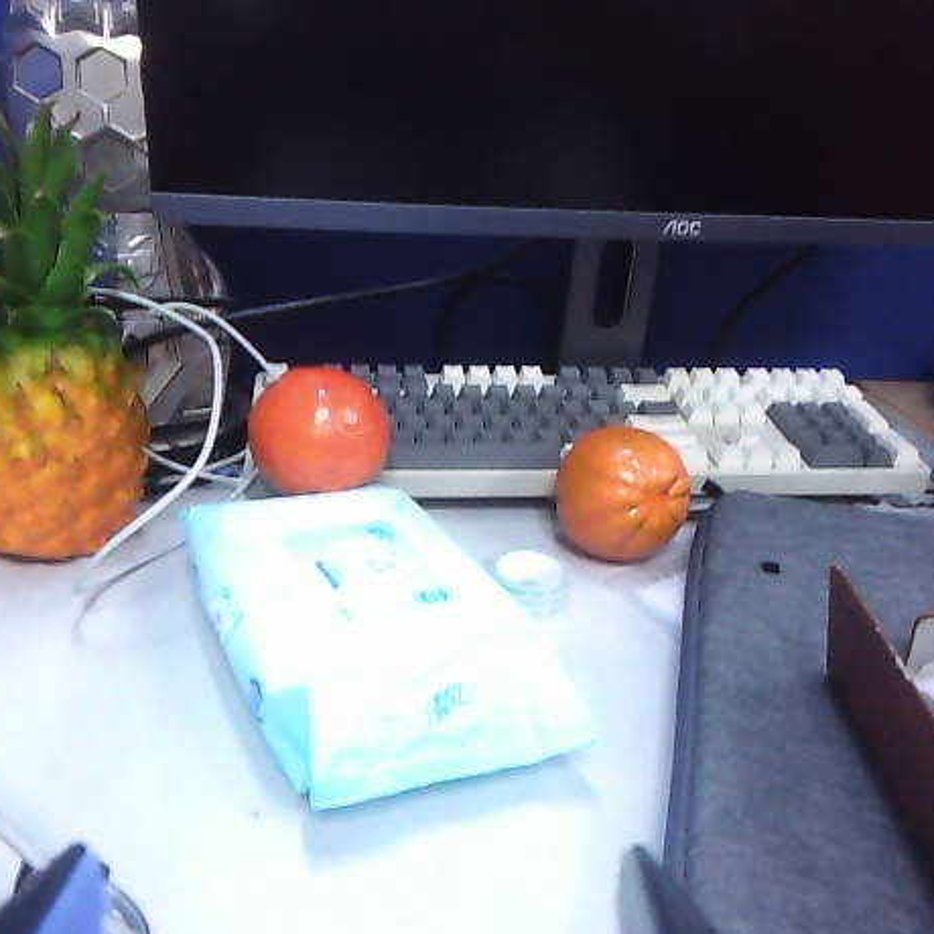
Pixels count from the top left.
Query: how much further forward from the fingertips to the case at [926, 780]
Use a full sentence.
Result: The approach-axis offset between the TCP and the case at [926, 780] is 6.2 inches.
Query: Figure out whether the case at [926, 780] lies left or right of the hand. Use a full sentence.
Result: To grasp the case at [926, 780], the jaws have to slide right.
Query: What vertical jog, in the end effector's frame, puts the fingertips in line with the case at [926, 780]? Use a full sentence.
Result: For the arm to point straight at the case at [926, 780], its up/down shift in the end effector's frame is 6.0 inches down.
